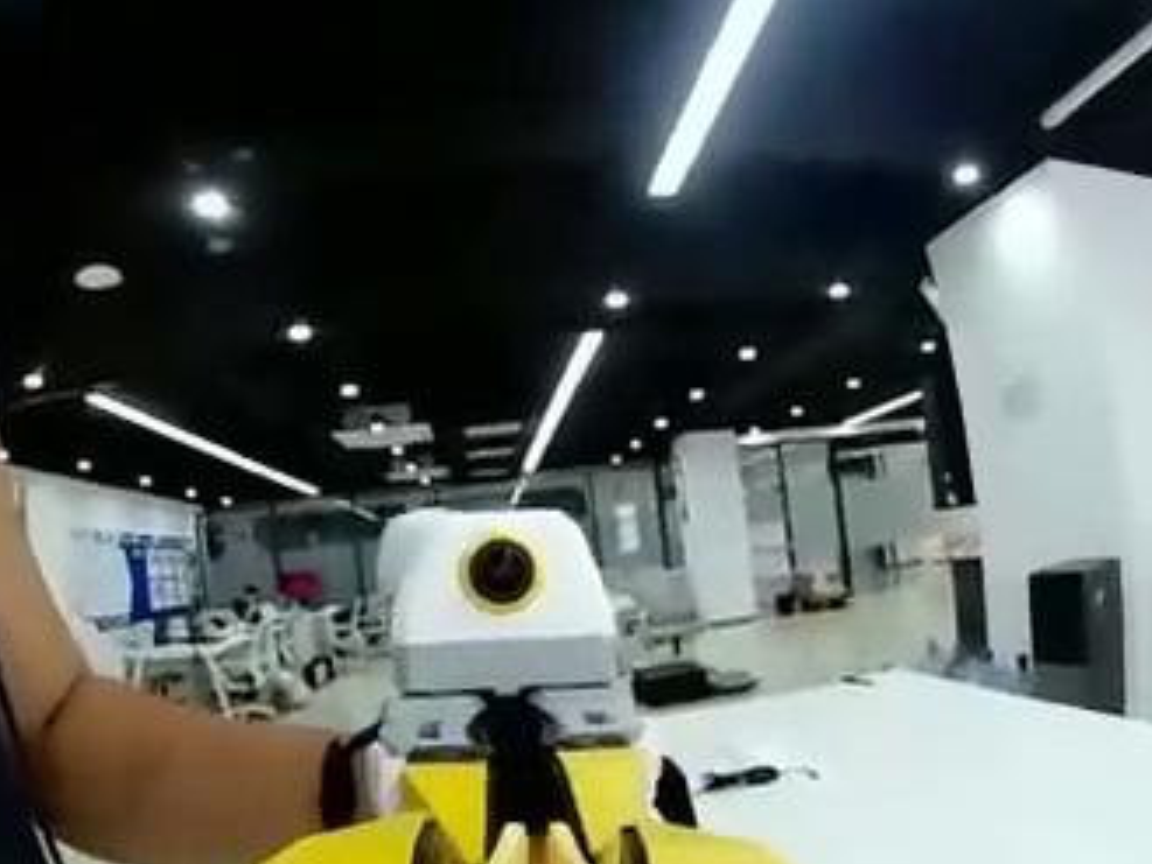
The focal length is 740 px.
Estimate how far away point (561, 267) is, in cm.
361.7
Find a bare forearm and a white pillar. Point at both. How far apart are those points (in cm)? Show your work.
Bare forearm: pixel (152, 781), depth ≈ 33.6 cm
White pillar: pixel (705, 463), depth ≈ 531.4 cm
Gap across the image ≈ 151.1 cm
Depth gap = 531.4 - 33.6 = 497.8 cm
Straight-line distance = √(gap across the image² + depth gap²) = √(151.1² + 497.8²) = 520.2 cm
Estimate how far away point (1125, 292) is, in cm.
224.8
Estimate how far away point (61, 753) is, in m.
0.34
